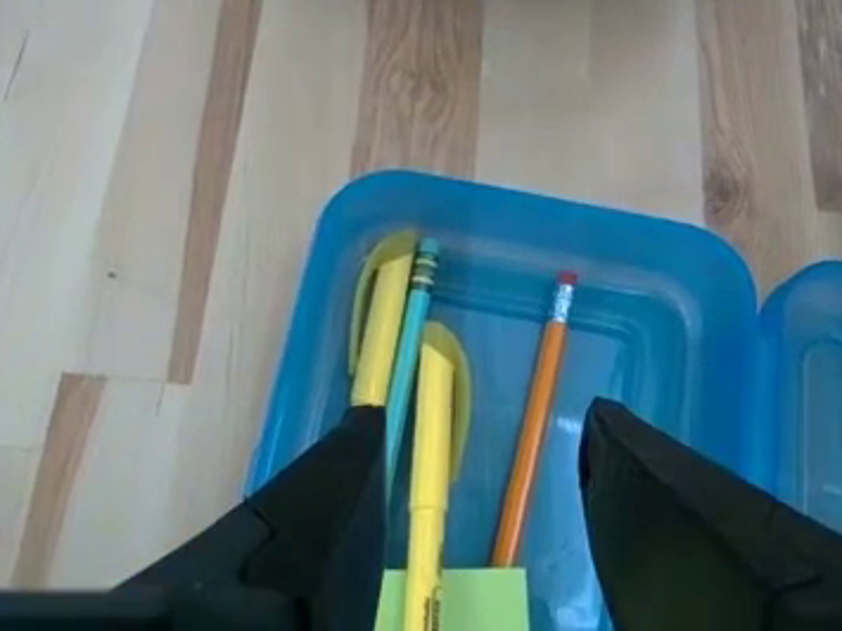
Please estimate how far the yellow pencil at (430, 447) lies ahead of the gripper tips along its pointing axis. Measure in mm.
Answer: 114 mm
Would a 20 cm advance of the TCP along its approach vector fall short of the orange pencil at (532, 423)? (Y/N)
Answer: N
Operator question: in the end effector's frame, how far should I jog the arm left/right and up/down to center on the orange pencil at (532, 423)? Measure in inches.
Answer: 1.2 in to the right, 2.7 in down
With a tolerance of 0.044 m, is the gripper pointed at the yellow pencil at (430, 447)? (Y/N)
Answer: N
